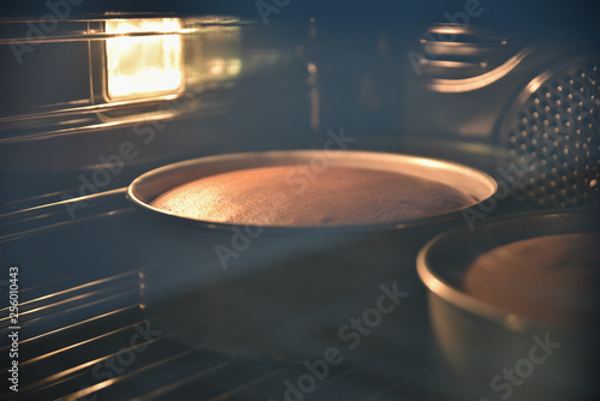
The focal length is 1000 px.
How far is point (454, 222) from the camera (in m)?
0.575
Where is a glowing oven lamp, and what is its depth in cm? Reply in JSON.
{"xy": [143, 59], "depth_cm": 72.3}
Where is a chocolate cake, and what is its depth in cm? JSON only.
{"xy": [310, 197], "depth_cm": 67.2}
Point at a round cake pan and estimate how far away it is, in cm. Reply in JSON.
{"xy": [289, 265], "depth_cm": 55.4}
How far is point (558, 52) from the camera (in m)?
0.694
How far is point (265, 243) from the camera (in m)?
0.552
